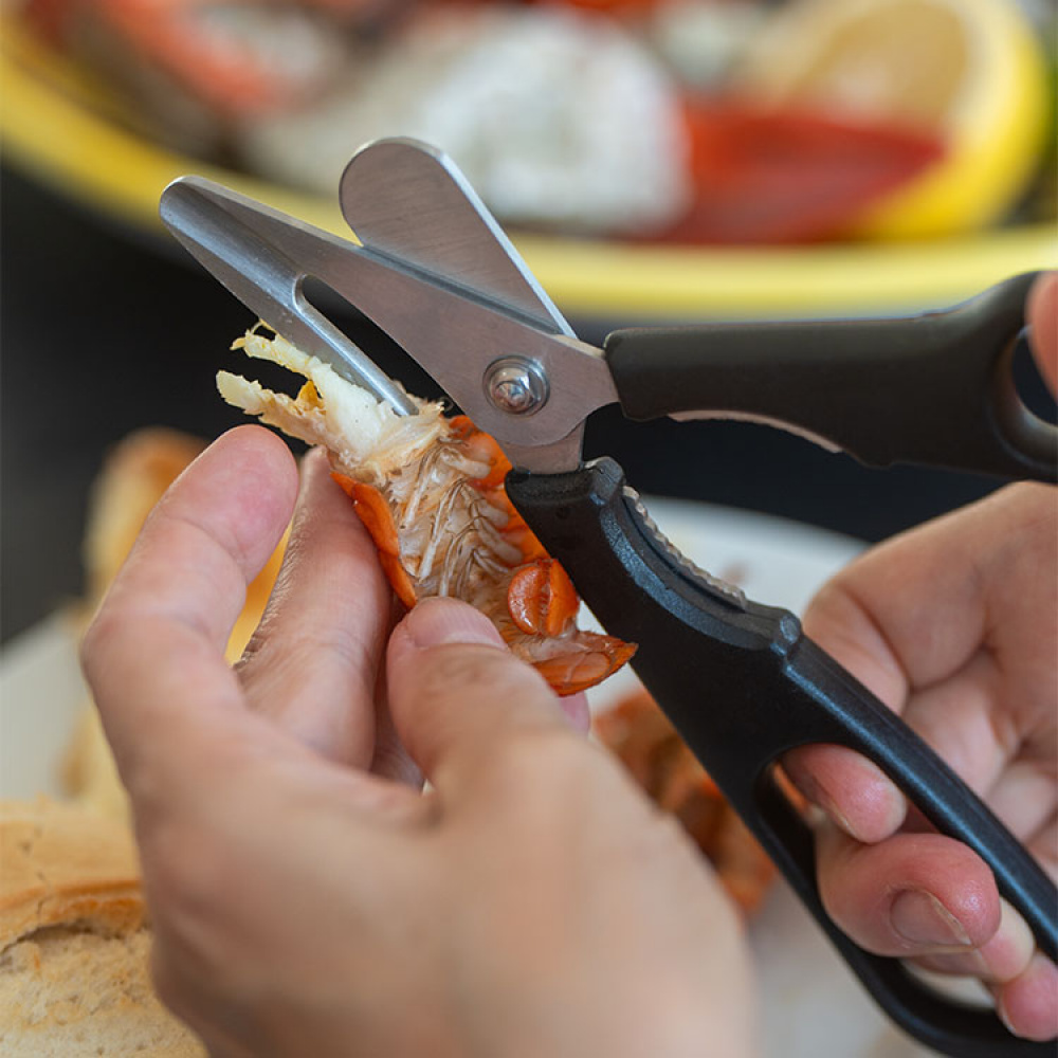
Prompt: How far off is the stainless steel blade @ (x=400, y=313) from whoever took this picture? No need to be exact.
Response: around 297 millimetres

Prompt: Say the depth of the point at (x=601, y=786). No need to be exact.
Response: around 238 millimetres

Prompt: depth of the shrimp @ (x=436, y=512)
No need to be exact.
Response: around 316 millimetres

Prompt: Depth check: which is nearer the camera, the scissor pivot screw or the point at (x=610, y=847)?
Response: the point at (x=610, y=847)

Prompt: Camera-to-point at (x=496, y=328) range? No need to be exact.
Response: around 293 millimetres

Prompt: At what distance from the camera does the point at (x=1001, y=380) appear? No need to be exact.
Response: around 262 millimetres

Prompt: How far are the stainless steel blade @ (x=400, y=313) and the shrimp @ (x=436, y=512) from each other? No need to be exact.
Response: around 37 millimetres

